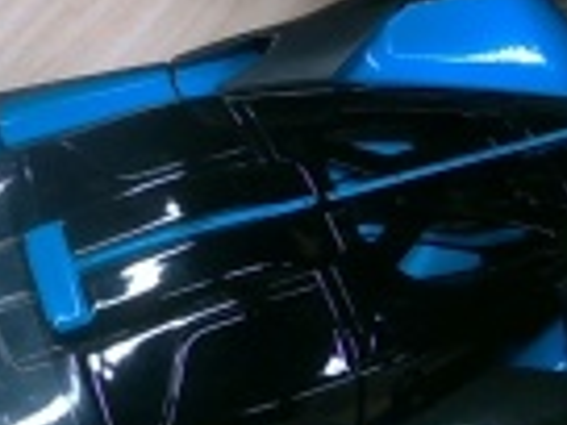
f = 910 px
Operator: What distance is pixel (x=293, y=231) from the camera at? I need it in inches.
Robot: 3.8in.
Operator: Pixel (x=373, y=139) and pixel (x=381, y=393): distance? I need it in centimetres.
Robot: 2.9cm.
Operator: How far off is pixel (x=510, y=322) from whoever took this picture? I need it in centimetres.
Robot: 10.0cm.
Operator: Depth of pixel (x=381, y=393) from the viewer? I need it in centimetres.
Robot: 9.6cm.
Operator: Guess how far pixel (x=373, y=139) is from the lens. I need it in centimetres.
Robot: 10.7cm.
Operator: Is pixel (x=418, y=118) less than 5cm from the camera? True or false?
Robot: False.
